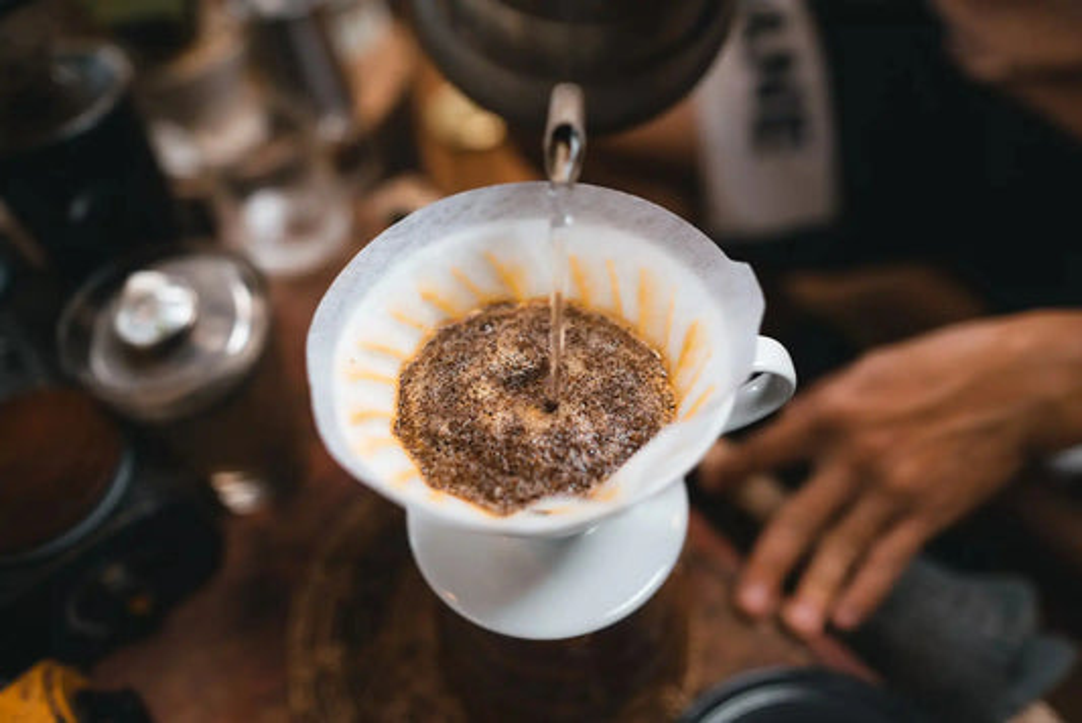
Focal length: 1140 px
Before I go further, how long is the brown coffee residue at column 512, row 411?
Answer: 0.072 metres
For a 0.062 metres opening, is the pour-over coffee dripper at column 607, row 277 narrow enough?
Answer: No
For this image, determine the depth of the mug handle at column 764, row 384.
Answer: 0.293 metres
